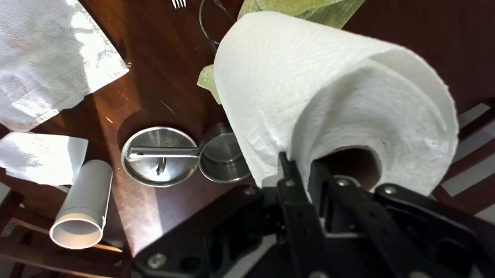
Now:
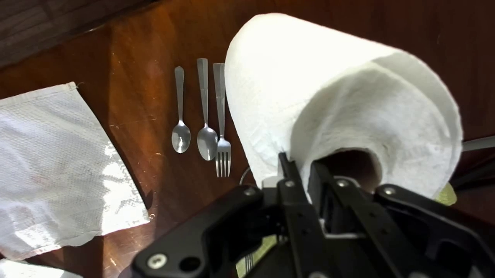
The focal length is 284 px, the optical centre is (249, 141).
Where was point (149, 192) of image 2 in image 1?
[120, 40]
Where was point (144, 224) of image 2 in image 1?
[125, 75]
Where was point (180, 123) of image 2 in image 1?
out of view
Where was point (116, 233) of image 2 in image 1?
[104, 89]
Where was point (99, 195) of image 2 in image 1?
[76, 50]
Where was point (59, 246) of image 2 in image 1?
[57, 111]
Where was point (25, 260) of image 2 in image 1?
[31, 131]
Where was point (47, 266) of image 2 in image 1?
[53, 134]
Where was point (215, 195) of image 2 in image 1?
[179, 33]
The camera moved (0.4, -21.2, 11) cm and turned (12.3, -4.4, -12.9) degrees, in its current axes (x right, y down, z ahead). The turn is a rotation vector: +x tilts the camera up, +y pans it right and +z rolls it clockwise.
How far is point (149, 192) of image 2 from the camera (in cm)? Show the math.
In image 1: (120, 40)
Lens distortion: small
Corrected for the turn = (120, 40) rotated by (-12.3, 4.4, 12.9) degrees = (169, 85)
Shift in y = 85 − 192 = -107 px
Pixels from centre = 85 − 141 = -56 px
Depth = (focal length × move down − pixels from centre × move ahead) ÷ shift = (284 × (-21.2) − (-56) × 11) ÷ (-107) = (-6020.8 − (-616)) ÷ (-107) = -5404.8 ÷ (-107) = 50.5 cm
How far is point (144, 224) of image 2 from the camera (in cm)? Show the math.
In image 1: (125, 75)
Lens distortion: small
Corrected for the turn = (125, 75) rotated by (-12.3, 4.4, 12.9) degrees = (164, 116)
Shift in y = 116 − 224 = -108 px
Pixels from centre = 116 − 141 = -25 px
Depth = (focal length × move down − pixels from centre × move ahead) ÷ shift = (284 × (-21.2) − (-25) × 11) ÷ (-108) = (-6020.8 − (-275)) ÷ (-108) = -5745.8 ÷ (-108) = 53.2 cm
